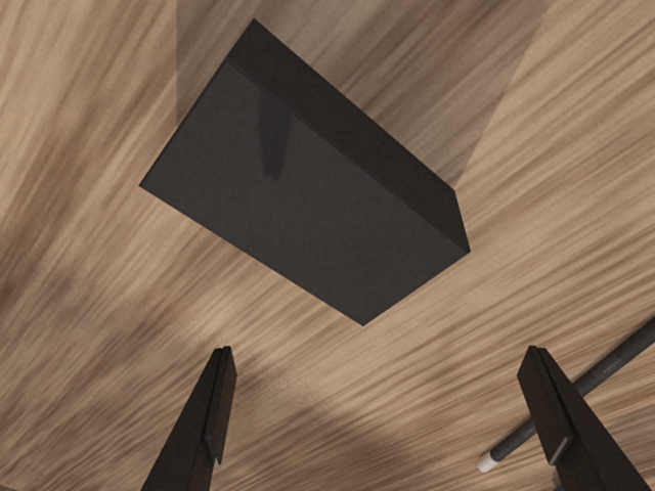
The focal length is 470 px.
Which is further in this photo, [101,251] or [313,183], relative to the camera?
[101,251]

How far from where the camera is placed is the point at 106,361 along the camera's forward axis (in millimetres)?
237

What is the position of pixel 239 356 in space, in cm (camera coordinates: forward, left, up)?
(22.7, 4.3, -5.4)

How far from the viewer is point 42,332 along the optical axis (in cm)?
22.6

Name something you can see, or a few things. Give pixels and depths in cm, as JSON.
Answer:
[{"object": "pen", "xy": [582, 385], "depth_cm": 21.5}, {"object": "box", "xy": [308, 183], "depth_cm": 12.2}]

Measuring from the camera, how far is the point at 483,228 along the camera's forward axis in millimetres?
169

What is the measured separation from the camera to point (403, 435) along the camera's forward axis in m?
0.27

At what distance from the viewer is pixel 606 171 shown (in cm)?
15.1

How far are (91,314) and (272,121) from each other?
0.15 meters

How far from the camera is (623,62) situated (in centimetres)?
13.0

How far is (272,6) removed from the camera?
12.6 cm

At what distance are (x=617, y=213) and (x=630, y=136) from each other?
0.03 m

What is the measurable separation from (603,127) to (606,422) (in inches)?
6.90

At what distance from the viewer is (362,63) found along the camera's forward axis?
0.14 m

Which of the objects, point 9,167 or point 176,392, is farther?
point 176,392

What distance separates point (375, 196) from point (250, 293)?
9.4 centimetres

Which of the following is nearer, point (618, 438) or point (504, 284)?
point (504, 284)

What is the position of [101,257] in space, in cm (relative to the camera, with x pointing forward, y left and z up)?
(19.1, 9.2, -0.5)
